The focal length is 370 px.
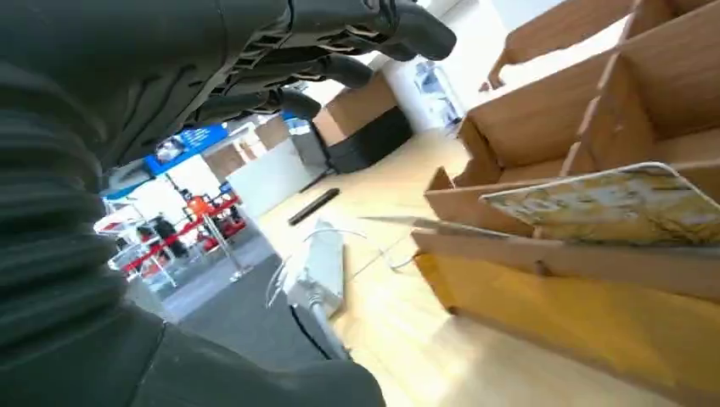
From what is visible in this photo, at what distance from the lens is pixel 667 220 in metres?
0.091

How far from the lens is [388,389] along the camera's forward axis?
0.223m

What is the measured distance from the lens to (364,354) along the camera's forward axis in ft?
0.878
